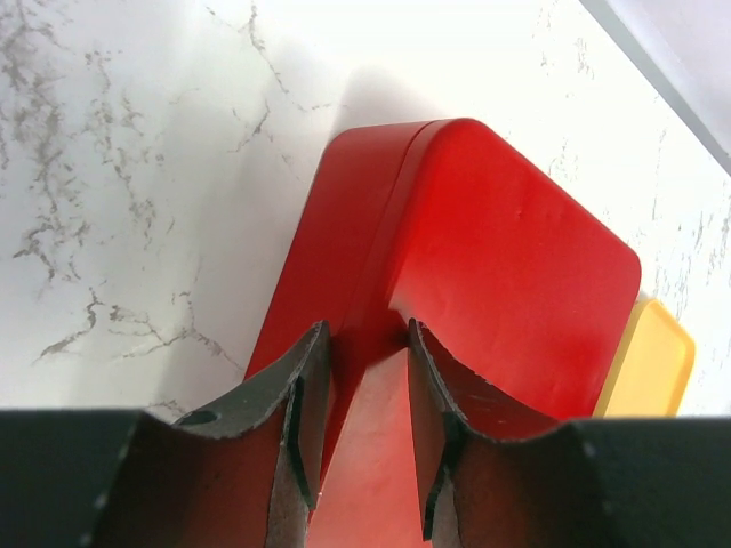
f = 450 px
Query: In this picture, how far from the camera is the spot at pixel (133, 46)? Reply in plain English.
Result: The spot at pixel (133, 46) is at a depth of 5.6 in.
Query: In this picture, how far from the camera is the spot at pixel (315, 105)? Reply in plain English.
Result: The spot at pixel (315, 105) is at a depth of 7.4 in.
Query: In this picture, how far from the camera is the spot at pixel (57, 247)? Reply in plain English.
Result: The spot at pixel (57, 247) is at a depth of 5.5 in.
